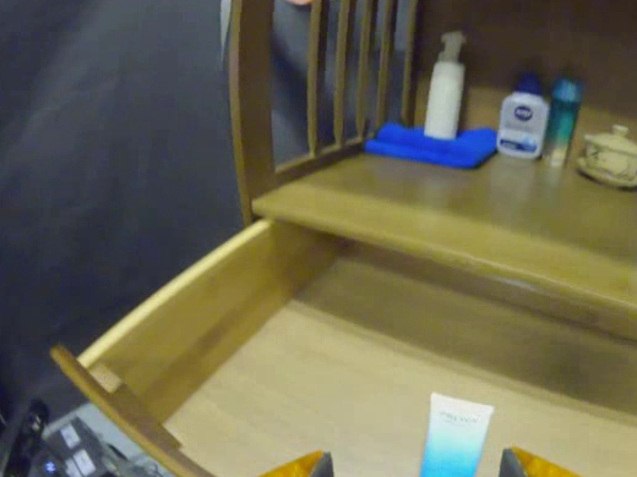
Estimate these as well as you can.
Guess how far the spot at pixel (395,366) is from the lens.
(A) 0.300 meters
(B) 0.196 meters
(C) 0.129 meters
(A) 0.300 meters
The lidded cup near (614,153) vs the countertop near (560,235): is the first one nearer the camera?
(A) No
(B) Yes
(A) No
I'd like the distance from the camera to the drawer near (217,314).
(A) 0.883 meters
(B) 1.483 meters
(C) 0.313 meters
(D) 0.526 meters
(C) 0.313 meters
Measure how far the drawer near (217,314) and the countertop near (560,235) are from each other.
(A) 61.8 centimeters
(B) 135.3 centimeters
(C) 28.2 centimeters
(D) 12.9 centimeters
(C) 28.2 centimeters
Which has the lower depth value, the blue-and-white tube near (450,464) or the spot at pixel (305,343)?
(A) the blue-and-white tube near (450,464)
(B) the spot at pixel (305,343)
(A) the blue-and-white tube near (450,464)
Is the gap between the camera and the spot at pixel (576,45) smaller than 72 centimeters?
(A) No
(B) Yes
(B) Yes
